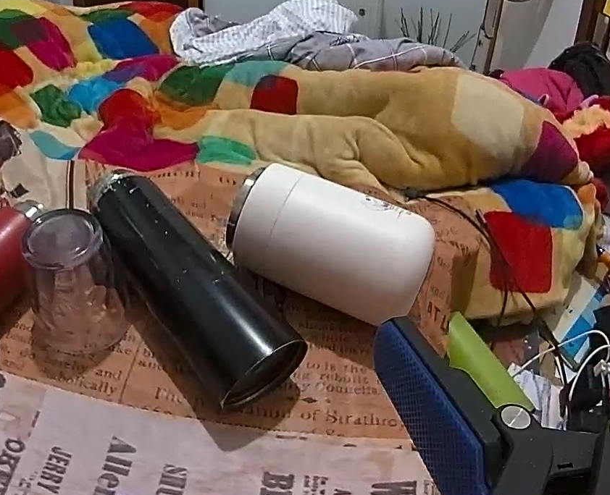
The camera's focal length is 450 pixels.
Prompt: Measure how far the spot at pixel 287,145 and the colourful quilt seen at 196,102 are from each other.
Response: around 212 millimetres

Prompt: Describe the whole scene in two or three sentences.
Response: Several drink containers, including a black one, a white one and a clear one, sit on a surface covered with a newspaper-style print. Behind them is a rumpled, brightly coloured blanket with more cloth piled on it. Part of a gripper with a blue pad reaches in from the lower right, near some cables and clutter.

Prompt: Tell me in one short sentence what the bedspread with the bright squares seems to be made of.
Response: It seems to be made of soft, plush fabric.

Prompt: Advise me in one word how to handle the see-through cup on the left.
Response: Gently

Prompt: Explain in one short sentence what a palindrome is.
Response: A palindrome is a word or phrase that reads the same forwards and backwards.

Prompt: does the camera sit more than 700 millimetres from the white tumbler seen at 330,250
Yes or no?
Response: no

